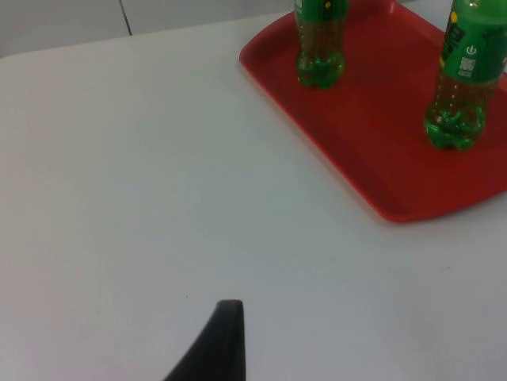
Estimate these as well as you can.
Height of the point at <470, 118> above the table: 0.041 meters
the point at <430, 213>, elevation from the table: 0.015 meters
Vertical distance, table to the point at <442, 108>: 0.046 meters
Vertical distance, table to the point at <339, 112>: 0.000 meters
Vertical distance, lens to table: 0.396 meters
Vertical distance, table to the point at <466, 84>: 0.089 meters
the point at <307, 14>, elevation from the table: 0.105 meters
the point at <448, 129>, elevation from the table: 0.029 meters
